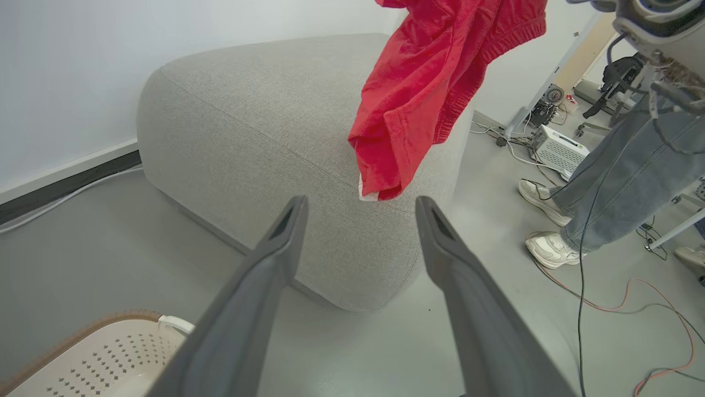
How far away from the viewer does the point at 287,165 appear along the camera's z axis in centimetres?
34.6

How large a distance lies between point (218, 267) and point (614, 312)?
106.3 cm

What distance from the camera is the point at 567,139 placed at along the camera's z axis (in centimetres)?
132.9

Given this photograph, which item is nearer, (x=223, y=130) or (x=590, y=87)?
(x=223, y=130)

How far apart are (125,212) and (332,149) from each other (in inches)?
17.10

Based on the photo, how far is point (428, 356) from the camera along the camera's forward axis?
493 mm

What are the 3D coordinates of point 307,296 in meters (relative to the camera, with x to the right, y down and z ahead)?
(-0.082, 0.197, 0.503)

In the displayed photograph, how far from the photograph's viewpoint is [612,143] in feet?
2.530

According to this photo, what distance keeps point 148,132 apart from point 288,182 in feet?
0.803

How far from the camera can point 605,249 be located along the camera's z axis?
997mm

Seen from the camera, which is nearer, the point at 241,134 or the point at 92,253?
the point at 241,134

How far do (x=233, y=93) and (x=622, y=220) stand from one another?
990 millimetres

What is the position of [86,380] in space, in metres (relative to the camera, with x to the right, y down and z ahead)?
(-0.302, 0.218, 0.290)

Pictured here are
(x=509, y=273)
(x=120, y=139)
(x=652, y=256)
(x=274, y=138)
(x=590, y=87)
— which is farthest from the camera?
(x=590, y=87)

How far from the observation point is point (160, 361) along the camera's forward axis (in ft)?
1.145

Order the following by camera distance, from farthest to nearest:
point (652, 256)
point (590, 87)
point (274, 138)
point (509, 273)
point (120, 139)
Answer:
point (590, 87), point (652, 256), point (509, 273), point (120, 139), point (274, 138)

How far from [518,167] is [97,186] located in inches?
57.69

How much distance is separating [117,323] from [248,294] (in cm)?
34.0

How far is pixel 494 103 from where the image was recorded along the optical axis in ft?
4.471

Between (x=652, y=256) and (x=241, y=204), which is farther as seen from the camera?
(x=652, y=256)

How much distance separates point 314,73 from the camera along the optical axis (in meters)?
0.465

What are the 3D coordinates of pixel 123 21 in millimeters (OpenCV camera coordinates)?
(-376, -277, 430)

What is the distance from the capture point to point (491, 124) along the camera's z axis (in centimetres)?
141.3
